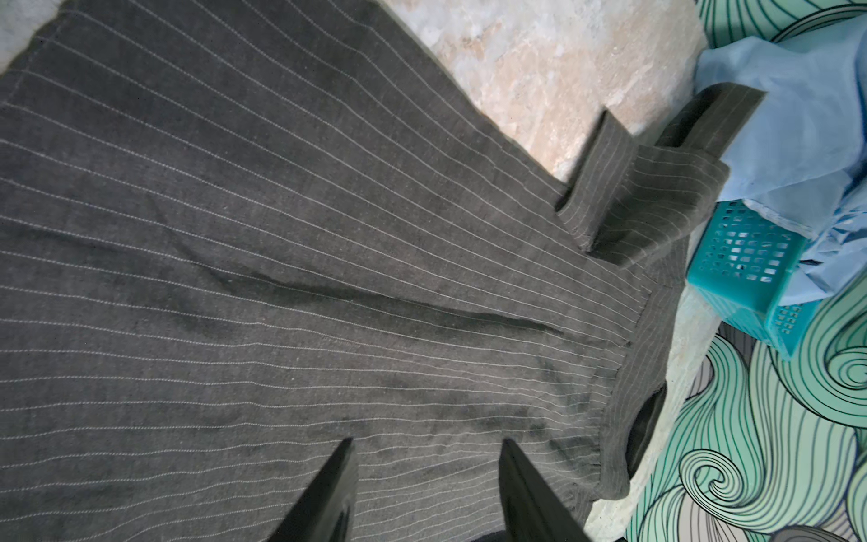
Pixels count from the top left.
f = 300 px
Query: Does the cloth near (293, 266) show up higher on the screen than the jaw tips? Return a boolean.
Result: True.
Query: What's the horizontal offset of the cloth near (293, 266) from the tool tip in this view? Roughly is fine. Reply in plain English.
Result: About 71 millimetres left.
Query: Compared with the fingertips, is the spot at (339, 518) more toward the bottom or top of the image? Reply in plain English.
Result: The spot at (339, 518) is closer to the bottom edge than the fingertips.
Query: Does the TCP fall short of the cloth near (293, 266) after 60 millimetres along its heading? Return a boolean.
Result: true
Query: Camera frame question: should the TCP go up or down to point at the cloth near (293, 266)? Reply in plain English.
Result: Nudge it up.
